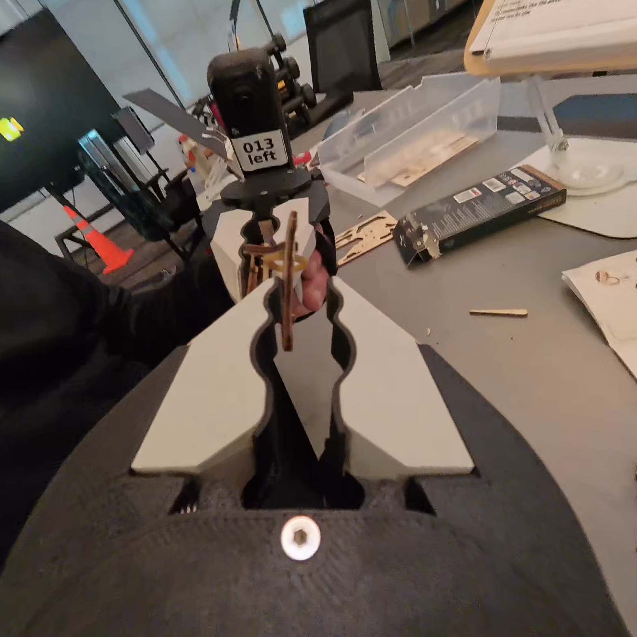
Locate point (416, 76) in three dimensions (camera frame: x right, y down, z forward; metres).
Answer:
(1.043, -2.612, 3.520)

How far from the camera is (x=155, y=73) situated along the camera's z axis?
4026mm

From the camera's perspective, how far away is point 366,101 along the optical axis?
1127 mm

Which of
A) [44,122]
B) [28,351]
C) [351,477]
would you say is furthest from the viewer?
[44,122]

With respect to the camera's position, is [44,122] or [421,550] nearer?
[421,550]

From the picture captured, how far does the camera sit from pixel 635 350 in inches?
11.01

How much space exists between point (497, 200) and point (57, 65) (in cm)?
383.3

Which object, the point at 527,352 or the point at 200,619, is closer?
the point at 200,619

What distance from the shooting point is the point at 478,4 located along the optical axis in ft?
13.74

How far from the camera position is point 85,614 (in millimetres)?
41

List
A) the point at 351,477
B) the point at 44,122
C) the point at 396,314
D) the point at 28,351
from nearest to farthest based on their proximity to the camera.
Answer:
1. the point at 28,351
2. the point at 351,477
3. the point at 396,314
4. the point at 44,122

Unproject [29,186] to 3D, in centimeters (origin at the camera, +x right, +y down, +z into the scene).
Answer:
(-270.8, -123.5, 292.4)

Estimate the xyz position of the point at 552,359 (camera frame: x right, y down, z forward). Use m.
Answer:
(0.209, 0.036, 0.304)

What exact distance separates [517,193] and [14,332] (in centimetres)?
55.5

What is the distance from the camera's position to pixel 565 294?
1.123 ft

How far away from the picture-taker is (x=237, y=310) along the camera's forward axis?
107 millimetres

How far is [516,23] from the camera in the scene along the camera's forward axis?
0.38 meters

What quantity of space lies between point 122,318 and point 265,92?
0.961 feet

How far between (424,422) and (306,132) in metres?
1.34

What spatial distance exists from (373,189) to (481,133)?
235mm

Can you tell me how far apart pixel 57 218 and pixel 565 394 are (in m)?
4.89

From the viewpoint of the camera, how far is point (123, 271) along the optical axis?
322.4cm

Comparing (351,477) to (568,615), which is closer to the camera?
(568,615)
